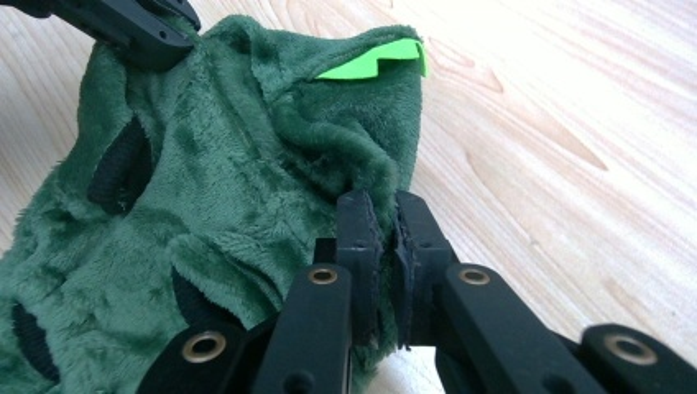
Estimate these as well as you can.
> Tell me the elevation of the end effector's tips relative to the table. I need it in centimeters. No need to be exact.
7
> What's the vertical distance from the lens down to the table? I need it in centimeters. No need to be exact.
17
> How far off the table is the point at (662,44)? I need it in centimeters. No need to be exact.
0
